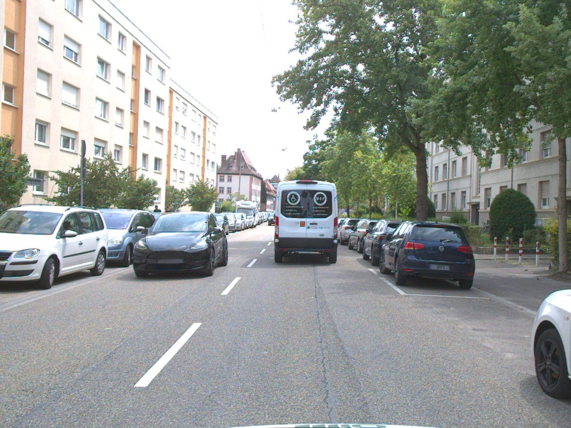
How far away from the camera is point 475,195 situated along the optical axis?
1960 inches

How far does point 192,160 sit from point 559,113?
69.6 metres

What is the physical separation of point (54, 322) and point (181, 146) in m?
66.6

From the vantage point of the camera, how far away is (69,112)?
3719 cm

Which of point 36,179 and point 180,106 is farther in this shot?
point 180,106

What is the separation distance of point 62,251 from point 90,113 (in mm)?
30028

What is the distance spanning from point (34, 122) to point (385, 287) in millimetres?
27056

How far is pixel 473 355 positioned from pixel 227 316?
3866 millimetres

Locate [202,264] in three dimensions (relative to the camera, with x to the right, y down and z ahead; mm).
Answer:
(-2110, 1229, 14763)

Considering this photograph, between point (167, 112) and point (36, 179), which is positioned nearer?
point (36, 179)

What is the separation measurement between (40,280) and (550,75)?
11.7 m

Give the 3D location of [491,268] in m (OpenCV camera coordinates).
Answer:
(6.89, 1.73, 18.97)

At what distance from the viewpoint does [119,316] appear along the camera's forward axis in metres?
9.03

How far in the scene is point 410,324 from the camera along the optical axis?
835 centimetres

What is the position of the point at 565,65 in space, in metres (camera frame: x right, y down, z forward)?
(6.59, -3.35, 13.29)

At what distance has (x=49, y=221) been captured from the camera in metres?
14.7

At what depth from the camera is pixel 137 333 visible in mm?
7599

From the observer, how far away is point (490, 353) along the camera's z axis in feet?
22.0

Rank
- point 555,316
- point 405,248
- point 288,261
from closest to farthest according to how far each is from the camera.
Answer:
point 555,316 → point 405,248 → point 288,261

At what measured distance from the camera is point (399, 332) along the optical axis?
7.80 m

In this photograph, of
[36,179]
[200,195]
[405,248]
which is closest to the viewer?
[405,248]

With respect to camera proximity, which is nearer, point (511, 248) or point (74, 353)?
point (74, 353)

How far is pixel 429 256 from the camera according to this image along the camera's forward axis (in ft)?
41.3
